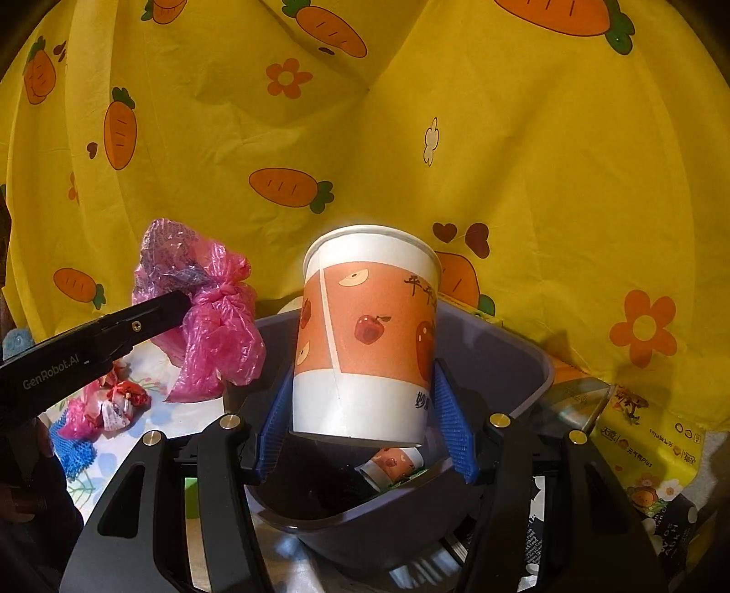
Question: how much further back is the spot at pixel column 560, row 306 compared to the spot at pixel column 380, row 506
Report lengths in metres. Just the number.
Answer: 0.170

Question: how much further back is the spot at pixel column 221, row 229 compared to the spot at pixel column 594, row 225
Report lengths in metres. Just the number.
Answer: 0.285

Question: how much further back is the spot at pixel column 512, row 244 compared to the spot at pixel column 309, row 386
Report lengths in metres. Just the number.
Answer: 0.219

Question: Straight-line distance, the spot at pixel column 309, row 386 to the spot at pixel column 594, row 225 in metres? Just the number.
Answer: 0.287

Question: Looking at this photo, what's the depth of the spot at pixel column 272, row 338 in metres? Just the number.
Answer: 0.296

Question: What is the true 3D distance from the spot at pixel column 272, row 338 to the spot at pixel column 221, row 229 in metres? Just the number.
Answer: 0.312

